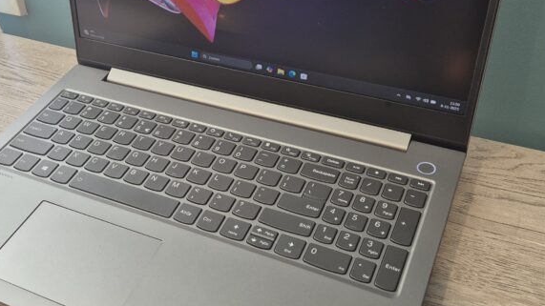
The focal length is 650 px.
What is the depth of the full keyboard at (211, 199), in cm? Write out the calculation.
Edges: (33, 117), (415, 241)
Real size ~ 30.4 cm
Size in the image = sqrt((415 - 33)**2 + (241 - 117)**2) = 402 px
Depth = focal length * real size / size in the image = 650 * 30.4 / 402 = 49.2 cm
